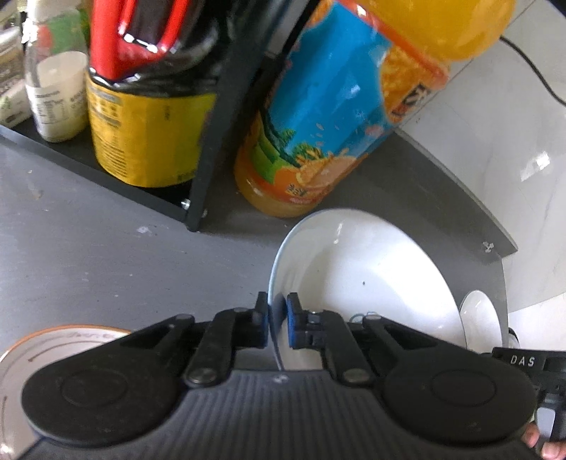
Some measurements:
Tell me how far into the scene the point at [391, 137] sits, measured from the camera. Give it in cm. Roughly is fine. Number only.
30

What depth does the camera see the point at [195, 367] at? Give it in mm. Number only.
61

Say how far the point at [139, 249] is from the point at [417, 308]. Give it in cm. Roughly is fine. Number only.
23

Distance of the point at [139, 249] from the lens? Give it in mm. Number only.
168

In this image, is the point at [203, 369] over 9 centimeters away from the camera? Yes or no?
no

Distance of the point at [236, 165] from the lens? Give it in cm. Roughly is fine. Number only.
21

